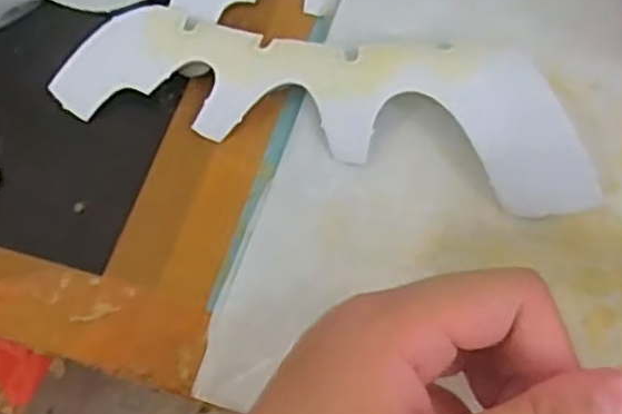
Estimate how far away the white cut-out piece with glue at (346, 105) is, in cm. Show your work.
Edges: (64, 63), (598, 181)
Actual span: about 21.9 cm
Span in pixels = sqrt((598 - 64)^2 + (181 - 63)^2) = 547 px
Focal length: about 750 px
Distance = focal length * actual span / span in pixels = 750 * 21.9 / 547 = 30.0 cm
